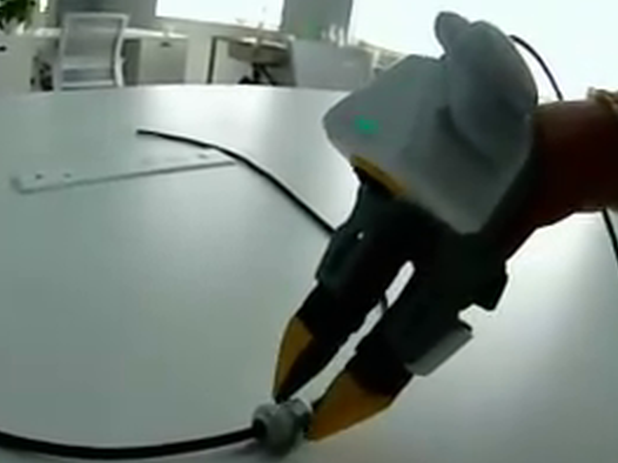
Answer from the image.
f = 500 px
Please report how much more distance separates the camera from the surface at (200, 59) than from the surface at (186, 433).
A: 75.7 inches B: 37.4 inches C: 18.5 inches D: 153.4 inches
D
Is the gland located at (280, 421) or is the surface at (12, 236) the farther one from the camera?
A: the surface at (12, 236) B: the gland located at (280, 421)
A
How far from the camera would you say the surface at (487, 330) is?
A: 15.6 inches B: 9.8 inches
A
